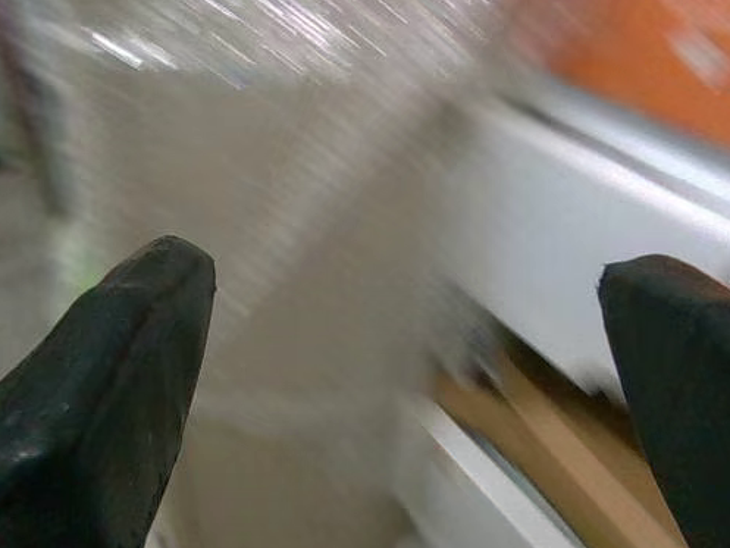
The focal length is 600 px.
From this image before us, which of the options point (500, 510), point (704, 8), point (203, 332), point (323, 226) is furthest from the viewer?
point (500, 510)

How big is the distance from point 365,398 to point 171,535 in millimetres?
206

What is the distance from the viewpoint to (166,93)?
273 millimetres

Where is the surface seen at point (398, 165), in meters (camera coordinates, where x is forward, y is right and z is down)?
(0.329, 0.019, -0.061)

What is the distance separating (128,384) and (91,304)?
0.041 ft

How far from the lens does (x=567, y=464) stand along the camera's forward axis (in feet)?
1.500

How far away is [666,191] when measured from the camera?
0.987ft

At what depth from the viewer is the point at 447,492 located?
1.708 feet

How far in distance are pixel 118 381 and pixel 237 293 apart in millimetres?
288

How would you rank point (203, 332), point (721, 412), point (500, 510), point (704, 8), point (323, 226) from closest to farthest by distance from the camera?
point (721, 412)
point (203, 332)
point (704, 8)
point (323, 226)
point (500, 510)

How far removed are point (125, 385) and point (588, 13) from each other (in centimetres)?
32.4

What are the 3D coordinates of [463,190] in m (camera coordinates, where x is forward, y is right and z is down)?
(0.385, 0.064, -0.055)

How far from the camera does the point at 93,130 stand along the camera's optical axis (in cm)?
27.9

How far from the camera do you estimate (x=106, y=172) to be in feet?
0.958

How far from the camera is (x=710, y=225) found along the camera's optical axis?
28.4 centimetres

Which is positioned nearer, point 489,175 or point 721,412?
point 721,412

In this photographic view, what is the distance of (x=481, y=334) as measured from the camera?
0.456 m

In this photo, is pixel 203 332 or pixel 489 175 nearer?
pixel 203 332

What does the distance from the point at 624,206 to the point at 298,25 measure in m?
0.191

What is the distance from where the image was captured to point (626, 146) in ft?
1.055

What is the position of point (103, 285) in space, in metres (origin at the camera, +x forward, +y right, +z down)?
(0.076, -0.033, 0.001)

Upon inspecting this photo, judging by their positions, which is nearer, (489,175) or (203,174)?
(203,174)
